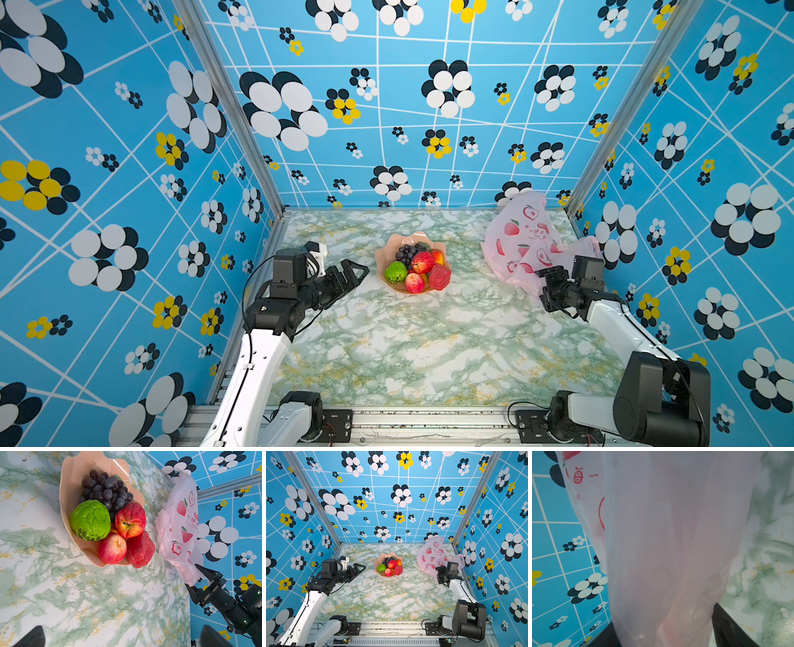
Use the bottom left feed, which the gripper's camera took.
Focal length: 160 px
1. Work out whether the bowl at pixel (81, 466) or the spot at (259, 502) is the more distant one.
The spot at (259, 502) is the more distant one.
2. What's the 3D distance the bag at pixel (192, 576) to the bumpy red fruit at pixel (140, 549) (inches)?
Around 12.3 in.
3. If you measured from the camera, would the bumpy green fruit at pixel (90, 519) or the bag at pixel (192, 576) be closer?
The bumpy green fruit is in front.
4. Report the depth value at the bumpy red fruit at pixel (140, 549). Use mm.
The bumpy red fruit at pixel (140, 549) sits about 346 mm away.
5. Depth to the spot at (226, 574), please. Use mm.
Its depth is about 784 mm.
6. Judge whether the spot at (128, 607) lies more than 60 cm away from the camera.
No
